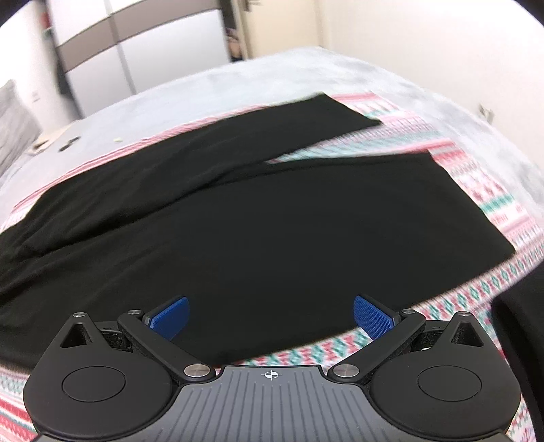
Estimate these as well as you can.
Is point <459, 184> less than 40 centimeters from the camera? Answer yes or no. Yes
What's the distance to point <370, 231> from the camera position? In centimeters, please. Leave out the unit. 23.3
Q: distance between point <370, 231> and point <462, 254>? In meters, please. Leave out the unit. 0.102
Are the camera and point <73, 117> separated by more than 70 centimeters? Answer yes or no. Yes
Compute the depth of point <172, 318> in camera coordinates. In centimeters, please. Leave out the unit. 10.4
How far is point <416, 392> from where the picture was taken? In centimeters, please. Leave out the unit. 4.4
